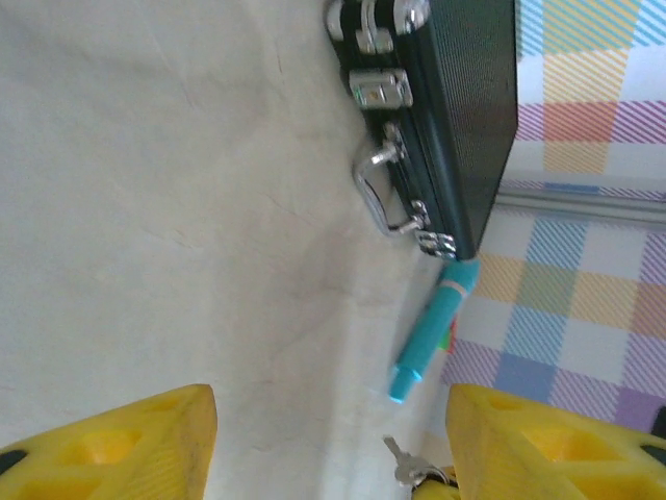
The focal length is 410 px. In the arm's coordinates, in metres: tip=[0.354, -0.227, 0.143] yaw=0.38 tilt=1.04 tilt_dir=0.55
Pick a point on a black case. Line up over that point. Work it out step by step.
Black case: at (429, 67)
Going straight down, the gripper lands at: (50, 297)
Error right in the image ≈ 0.197 m
Error up in the image ≈ 0.094 m
Image right, in the arm's axes = (cos(yaw), sin(yaw)) = (cos(0.38), sin(0.38)) = (0.929, 0.371)
Image up, in the arm's axes = (-sin(yaw), cos(yaw)) = (-0.371, 0.929)
Move = error right * image right + error up * image up = 0.197 * (0.929, 0.371) + 0.094 * (-0.371, 0.929) = (0.148, 0.160) m
New position = tip + move = (0.354, -0.227) + (0.148, 0.160) = (0.502, -0.067) m
Length of the move = sqrt(0.148^2 + 0.160^2) = 0.218 m
Lined up to begin with (within 0.02 m)? 0.218 >= 0.02, so no
